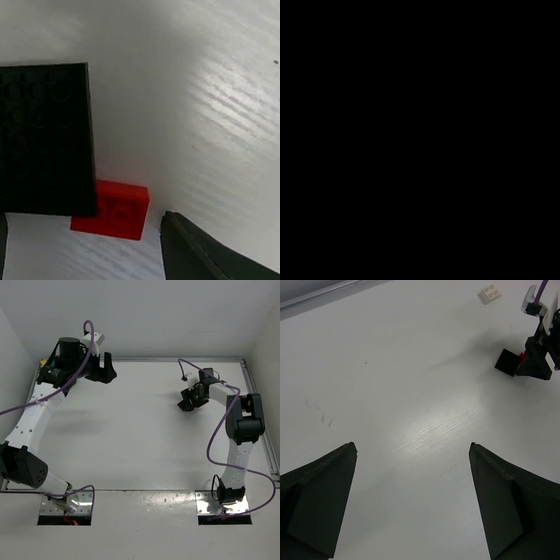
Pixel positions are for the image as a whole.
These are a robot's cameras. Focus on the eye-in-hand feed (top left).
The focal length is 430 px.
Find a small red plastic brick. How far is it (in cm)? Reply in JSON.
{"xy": [110, 209], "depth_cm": 14.0}
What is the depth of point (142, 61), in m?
0.132
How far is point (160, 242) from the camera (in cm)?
15.3
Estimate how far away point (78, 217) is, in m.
0.141
